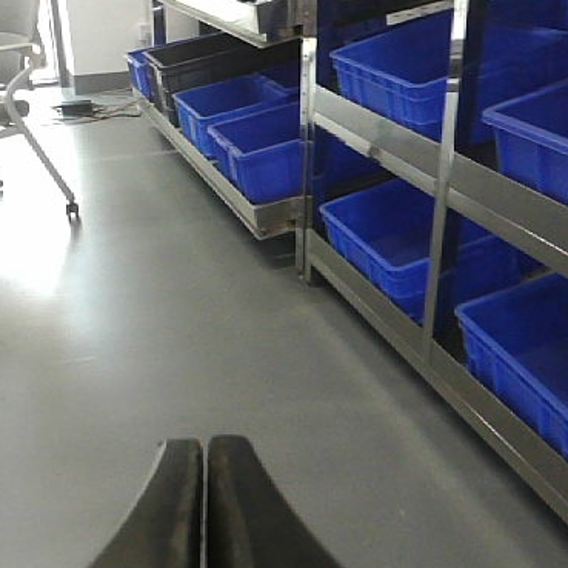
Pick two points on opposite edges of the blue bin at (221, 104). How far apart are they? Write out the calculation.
Physical size ≈ 36.9 cm
Opposite edges: (185, 133), (260, 75)
Size in pixels = √((260 - 185)² + (133 - 75)²) = 95 px
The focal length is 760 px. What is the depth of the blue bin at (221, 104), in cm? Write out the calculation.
Depth = focal length × physical size / size in pixels = 760 × 36.9 / 95 = 295.2 cm
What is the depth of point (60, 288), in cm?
231.5
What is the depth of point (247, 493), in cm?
9.7
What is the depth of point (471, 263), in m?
1.57
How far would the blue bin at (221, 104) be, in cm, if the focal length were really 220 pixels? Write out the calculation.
Depth = focal length × physical size / size in pixels = 220 × 36.9 / 95 = 85.5 cm
